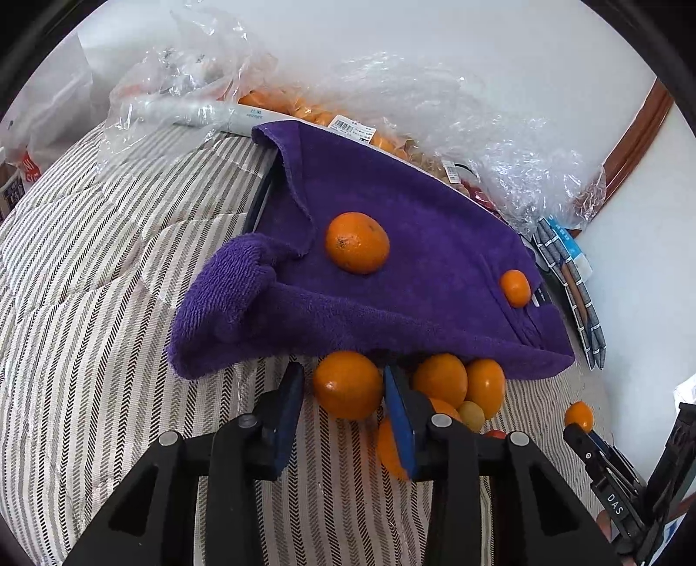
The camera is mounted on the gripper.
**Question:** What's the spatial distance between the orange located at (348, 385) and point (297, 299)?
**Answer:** Around 0.042 metres.

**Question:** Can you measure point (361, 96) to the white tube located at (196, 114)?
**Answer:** Around 0.229 metres.

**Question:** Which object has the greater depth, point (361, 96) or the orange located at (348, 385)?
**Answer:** Point (361, 96).

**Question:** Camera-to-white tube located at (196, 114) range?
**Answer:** Around 0.185 metres.

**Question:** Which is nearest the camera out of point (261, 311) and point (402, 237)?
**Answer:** Point (261, 311).

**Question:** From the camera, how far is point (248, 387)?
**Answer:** Around 0.114 metres.

